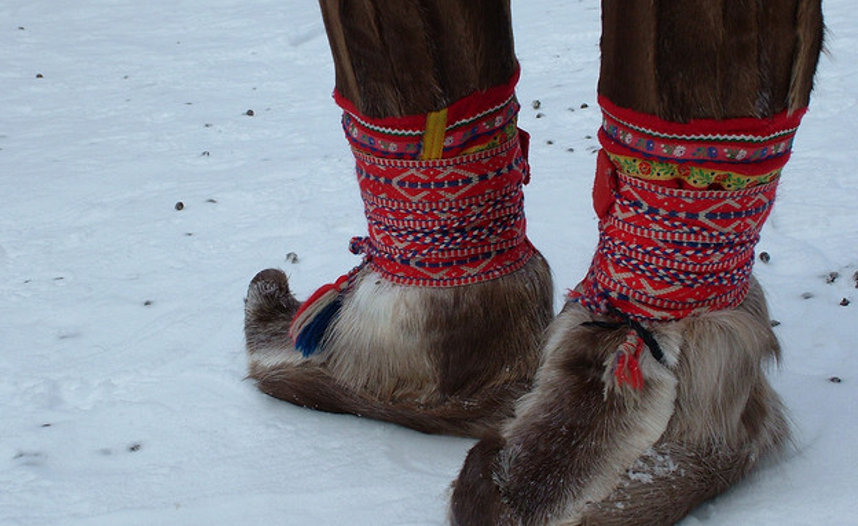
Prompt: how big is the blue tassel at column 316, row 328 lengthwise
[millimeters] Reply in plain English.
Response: Measured along its longest side, the blue tassel at column 316, row 328 is about 67 millimeters.

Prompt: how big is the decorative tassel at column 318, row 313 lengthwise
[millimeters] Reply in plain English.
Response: Measured along its longest side, the decorative tassel at column 318, row 313 is about 105 millimeters.

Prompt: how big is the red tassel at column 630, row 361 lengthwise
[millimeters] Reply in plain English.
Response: Measured along its longest side, the red tassel at column 630, row 361 is about 46 millimeters.

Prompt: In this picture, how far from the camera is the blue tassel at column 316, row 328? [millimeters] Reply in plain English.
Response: Measured from the camera, the blue tassel at column 316, row 328 is 1430 millimeters away.

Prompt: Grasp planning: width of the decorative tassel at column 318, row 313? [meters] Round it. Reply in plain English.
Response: A gripper closing on the decorative tassel at column 318, row 313 needs an opening of about 0.03 meters.

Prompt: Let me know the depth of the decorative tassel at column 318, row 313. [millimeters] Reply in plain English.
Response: Along the camera's viewing axis, the decorative tassel at column 318, row 313 is 1433 millimeters out.

